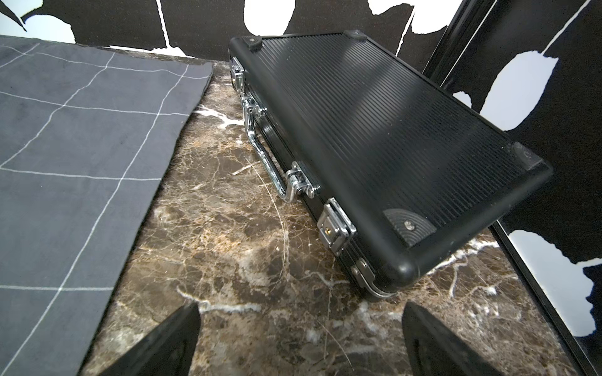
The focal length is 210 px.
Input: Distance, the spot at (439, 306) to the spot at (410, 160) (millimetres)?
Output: It's about 108 millimetres.
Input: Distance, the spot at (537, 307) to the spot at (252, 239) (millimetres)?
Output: It's about 241 millimetres.
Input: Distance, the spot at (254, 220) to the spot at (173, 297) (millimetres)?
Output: It's about 77 millimetres.
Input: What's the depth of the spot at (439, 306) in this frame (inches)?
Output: Its depth is about 6.4 inches.
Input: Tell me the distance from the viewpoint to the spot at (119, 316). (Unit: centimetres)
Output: Somewhere near 13.7 centimetres.
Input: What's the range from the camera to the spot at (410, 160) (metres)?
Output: Around 0.163 metres.
